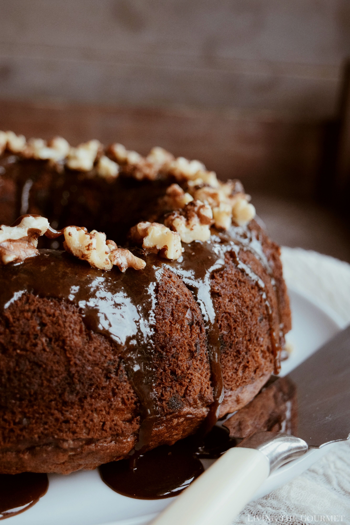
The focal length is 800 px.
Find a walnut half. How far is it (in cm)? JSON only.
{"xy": [99, 250], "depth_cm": 33.3}
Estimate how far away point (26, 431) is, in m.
0.320
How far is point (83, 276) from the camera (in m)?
0.328
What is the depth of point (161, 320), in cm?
33.8
